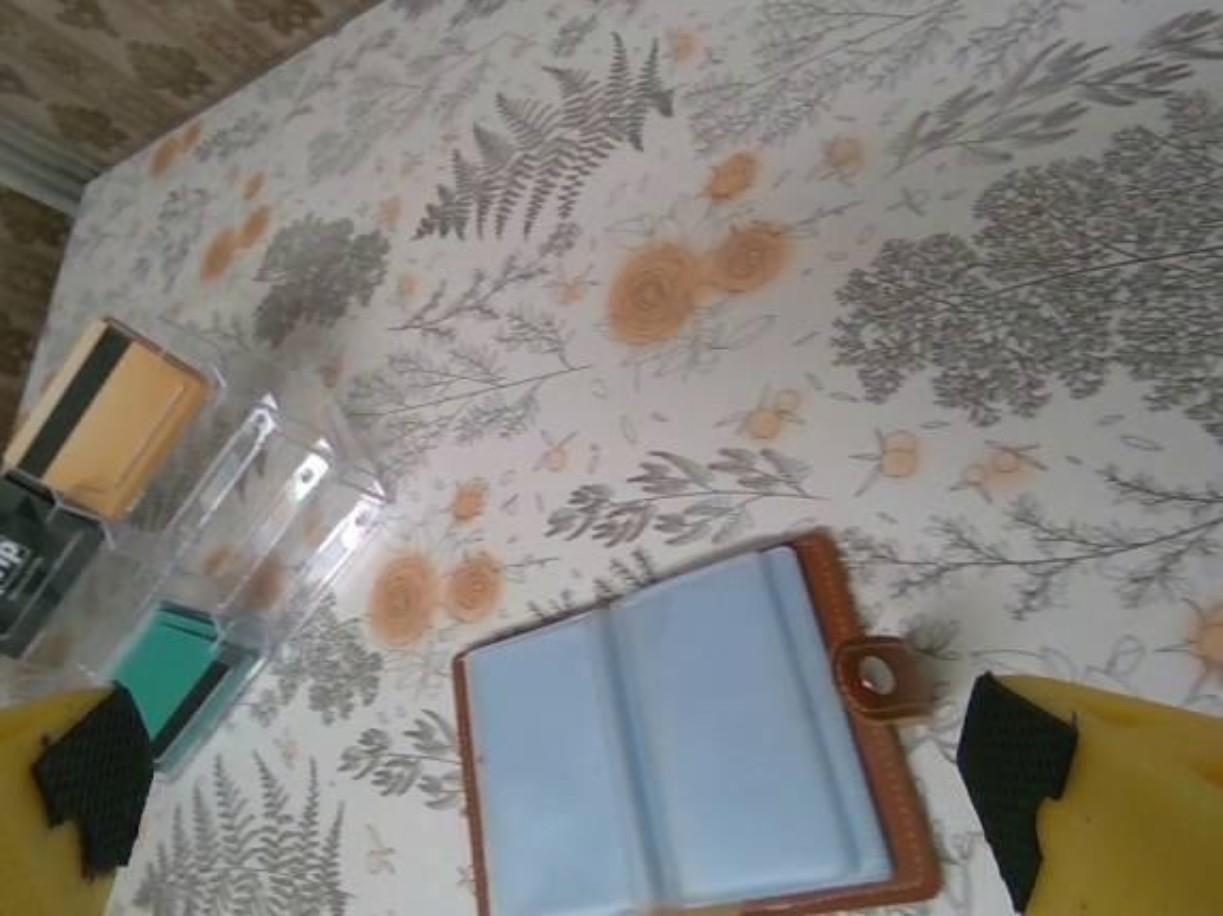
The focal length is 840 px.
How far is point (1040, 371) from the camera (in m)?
0.244
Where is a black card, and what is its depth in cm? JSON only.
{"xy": [9, 571], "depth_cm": 39.1}
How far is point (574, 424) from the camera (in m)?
0.343
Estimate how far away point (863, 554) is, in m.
0.259
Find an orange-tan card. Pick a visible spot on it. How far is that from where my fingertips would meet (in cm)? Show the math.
Where the fingertips would meet: at (558, 721), depth ≈ 9.3 cm
Orange-tan card: at (111, 416), depth ≈ 37.4 cm
Ahead = object depth - fingertip depth = 37.4 - 9.3 = 28.1 cm
Right of the fingertips ≈ -19.8 cm
Down from the fingertips ≈ -3.0 cm
Distance = sqrt(ahead^2 + right^2 + down^2) = sqrt(28.1^2 + (-19.8)^2 + (-3.0)^2) = 34.5 cm
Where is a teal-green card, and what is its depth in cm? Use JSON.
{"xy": [180, 672], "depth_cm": 39.6}
